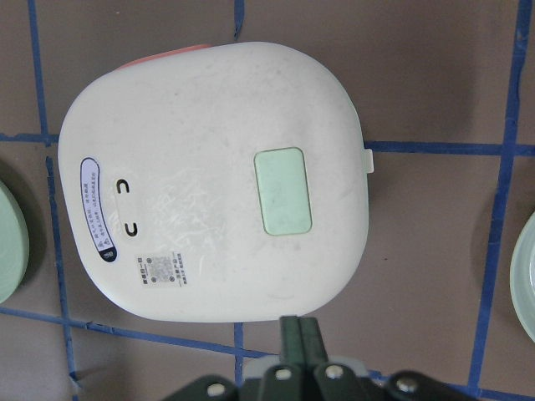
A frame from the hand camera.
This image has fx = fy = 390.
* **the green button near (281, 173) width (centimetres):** 2.5
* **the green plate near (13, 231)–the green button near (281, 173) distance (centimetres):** 43.0
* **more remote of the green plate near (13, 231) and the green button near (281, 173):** green plate
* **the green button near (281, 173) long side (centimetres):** 4.5
